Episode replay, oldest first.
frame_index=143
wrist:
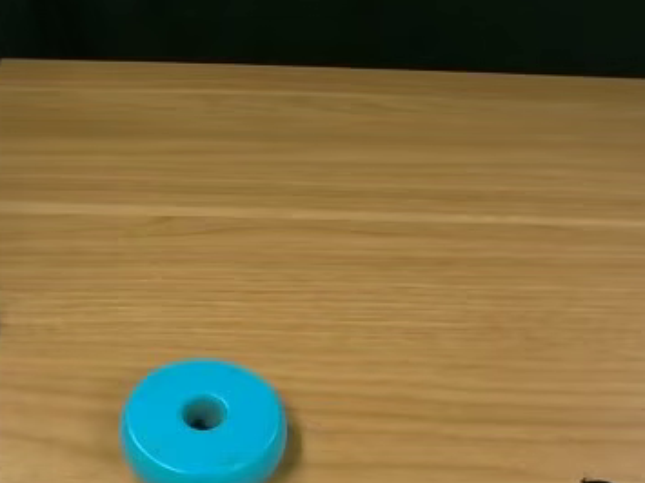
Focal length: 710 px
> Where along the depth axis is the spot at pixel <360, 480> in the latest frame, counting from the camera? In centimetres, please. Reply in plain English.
The spot at pixel <360, 480> in the latest frame has a depth from the camera of 27.2 centimetres.
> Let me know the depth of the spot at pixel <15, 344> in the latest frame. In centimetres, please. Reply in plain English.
Seen from the camera, the spot at pixel <15, 344> in the latest frame lies at a depth of 30.6 centimetres.
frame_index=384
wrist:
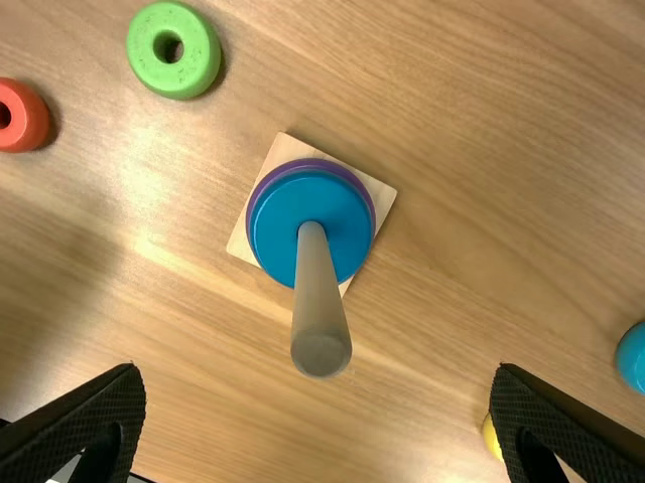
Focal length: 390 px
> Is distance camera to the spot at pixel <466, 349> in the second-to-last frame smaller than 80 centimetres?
Yes.
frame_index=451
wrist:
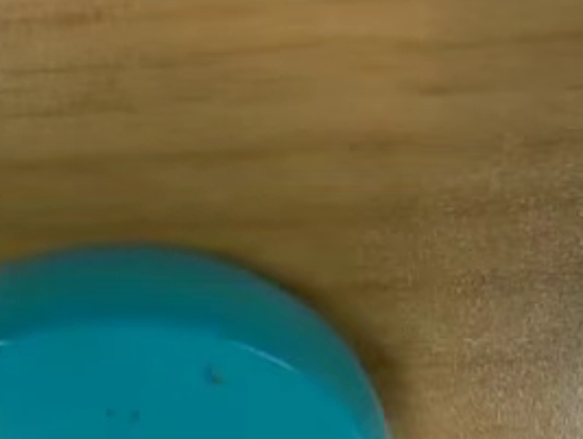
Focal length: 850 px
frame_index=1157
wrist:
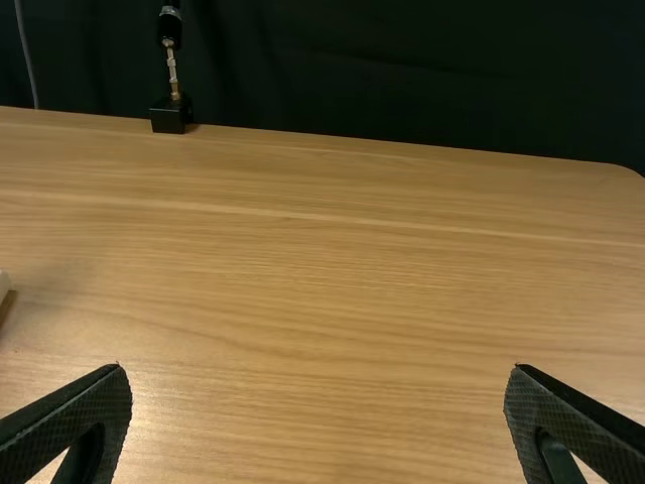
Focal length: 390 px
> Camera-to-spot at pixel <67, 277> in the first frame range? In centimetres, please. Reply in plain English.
The camera is separated from the spot at pixel <67, 277> in the first frame by 35.0 centimetres.
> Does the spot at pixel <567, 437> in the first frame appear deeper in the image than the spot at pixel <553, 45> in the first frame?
No.
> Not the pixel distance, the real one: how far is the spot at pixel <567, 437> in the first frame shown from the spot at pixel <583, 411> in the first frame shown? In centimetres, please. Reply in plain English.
The 3D distance between the spot at pixel <567, 437> in the first frame shown and the spot at pixel <583, 411> in the first frame shown comes to 1.9 centimetres.
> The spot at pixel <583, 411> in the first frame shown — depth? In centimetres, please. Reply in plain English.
The spot at pixel <583, 411> in the first frame shown is at a depth of 31.6 centimetres.
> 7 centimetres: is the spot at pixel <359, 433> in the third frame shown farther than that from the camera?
Yes.
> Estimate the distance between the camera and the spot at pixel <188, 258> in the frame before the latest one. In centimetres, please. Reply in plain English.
The image puts the spot at pixel <188, 258> in the frame before the latest one at a depth of 9.7 centimetres.
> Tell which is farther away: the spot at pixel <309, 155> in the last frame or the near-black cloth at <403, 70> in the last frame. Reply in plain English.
Of the spot at pixel <309, 155> in the last frame and the near-black cloth at <403, 70> in the last frame, the more remote from the camera is the near-black cloth at <403, 70> in the last frame.
